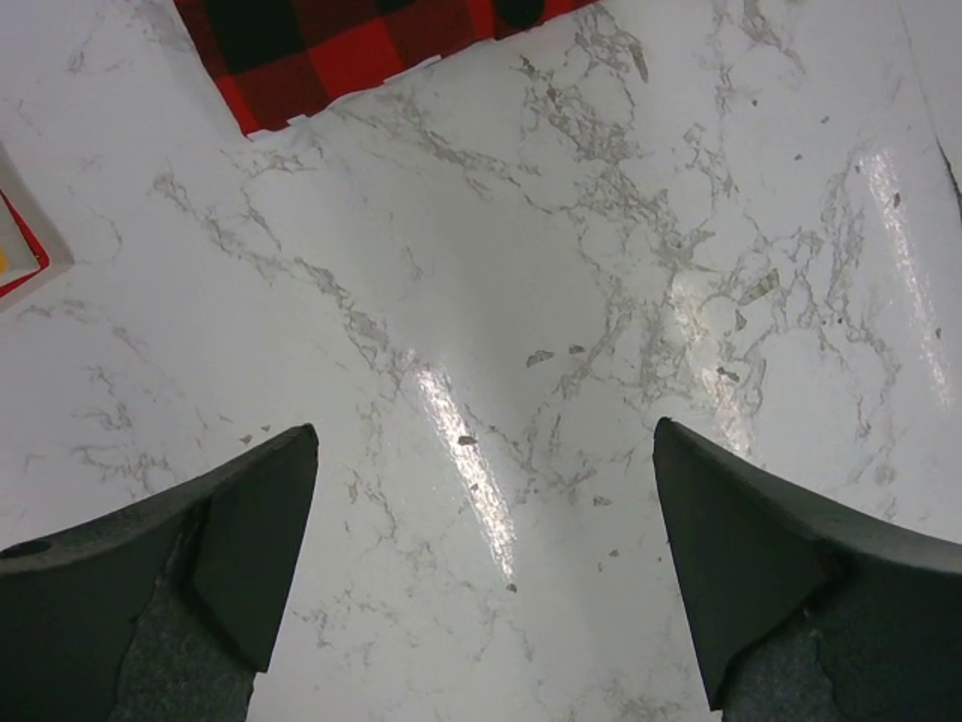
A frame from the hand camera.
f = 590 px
how far in front of the tool tip is the fabric seen at (281, 59), along the approach
(in centimeters)

About 20.7 centimetres

Give the horizontal offset in the image from the fingertips to the fabric seen at (281, 59). (in centimeters)

Left 9.6 centimetres

